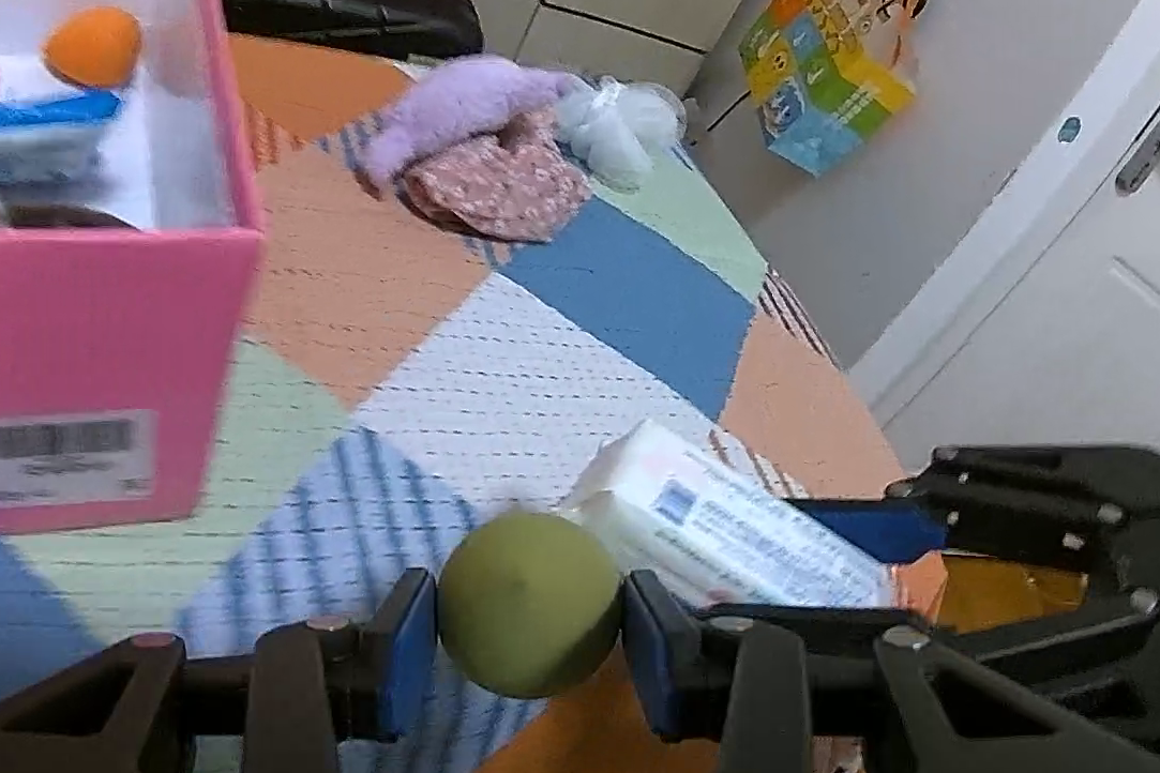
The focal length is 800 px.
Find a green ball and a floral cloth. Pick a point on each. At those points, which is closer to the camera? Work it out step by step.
Green ball: at (531, 601), depth ≈ 14.5 cm
Floral cloth: at (500, 179), depth ≈ 36.0 cm
Comparison: 14.5 < 36.0
Closer to the camera: green ball
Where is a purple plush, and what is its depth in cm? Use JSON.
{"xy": [449, 112], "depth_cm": 35.9}
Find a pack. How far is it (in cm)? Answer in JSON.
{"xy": [717, 513], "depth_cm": 19.7}
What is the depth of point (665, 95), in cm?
45.8
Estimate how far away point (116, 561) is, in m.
0.202
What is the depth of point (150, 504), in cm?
20.6
